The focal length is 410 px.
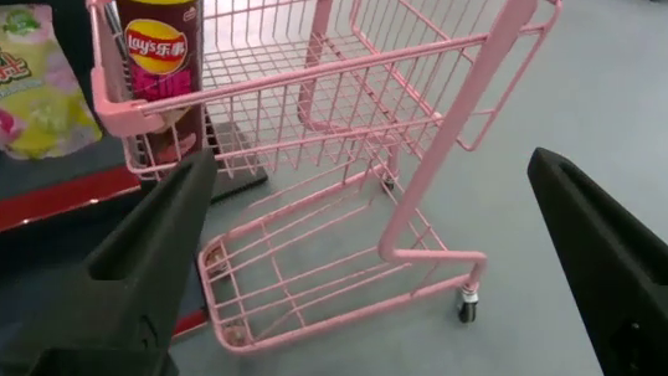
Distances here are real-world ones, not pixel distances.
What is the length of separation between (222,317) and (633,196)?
1.26 meters

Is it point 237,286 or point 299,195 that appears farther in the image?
point 299,195

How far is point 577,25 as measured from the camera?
196.8 cm

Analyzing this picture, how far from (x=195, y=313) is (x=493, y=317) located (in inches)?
27.08

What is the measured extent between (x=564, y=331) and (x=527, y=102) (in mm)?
897

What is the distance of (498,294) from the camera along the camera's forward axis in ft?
3.42

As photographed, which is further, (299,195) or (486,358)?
(299,195)

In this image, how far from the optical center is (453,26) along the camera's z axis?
198.4cm

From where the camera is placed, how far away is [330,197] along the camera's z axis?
116.3 centimetres

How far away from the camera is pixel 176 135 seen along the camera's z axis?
397mm

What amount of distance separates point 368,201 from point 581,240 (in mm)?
1087

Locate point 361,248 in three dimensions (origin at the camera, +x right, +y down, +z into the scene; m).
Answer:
(0.073, 0.159, 1.086)

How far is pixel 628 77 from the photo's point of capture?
1.70m

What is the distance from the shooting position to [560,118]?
1509 millimetres

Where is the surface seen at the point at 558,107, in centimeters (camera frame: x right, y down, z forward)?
(84.6, -30.5, 154.7)

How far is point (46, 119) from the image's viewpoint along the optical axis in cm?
57.7

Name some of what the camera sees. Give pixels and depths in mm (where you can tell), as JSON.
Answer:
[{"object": "maroon can", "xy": [157, 40], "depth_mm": 330}, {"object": "pink cart", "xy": [315, 71]}]

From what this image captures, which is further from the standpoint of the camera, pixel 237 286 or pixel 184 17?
pixel 237 286
